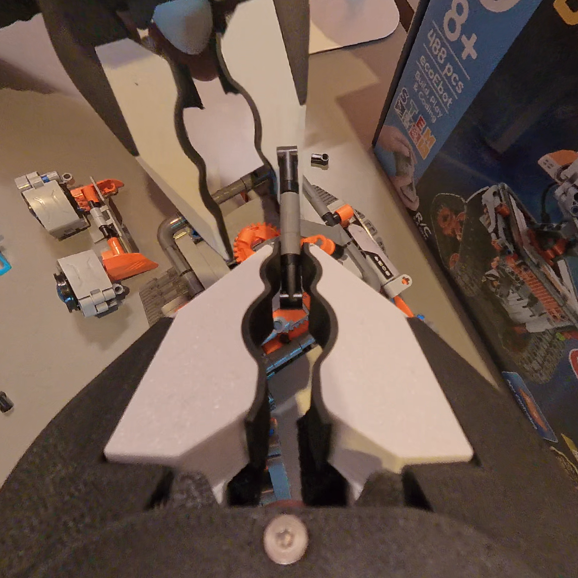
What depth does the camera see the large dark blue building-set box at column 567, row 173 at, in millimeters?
Maybe 166 mm.
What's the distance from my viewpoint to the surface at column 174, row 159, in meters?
That's 0.160 m.
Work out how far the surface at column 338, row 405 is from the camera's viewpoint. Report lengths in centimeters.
The depth is 7.3 cm.
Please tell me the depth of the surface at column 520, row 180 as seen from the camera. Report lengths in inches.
Roughly 7.5 in from the viewpoint.
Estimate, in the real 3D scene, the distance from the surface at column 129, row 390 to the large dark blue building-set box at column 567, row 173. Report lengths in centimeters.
Estimated: 19.5 cm.
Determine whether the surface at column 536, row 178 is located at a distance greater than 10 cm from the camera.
yes
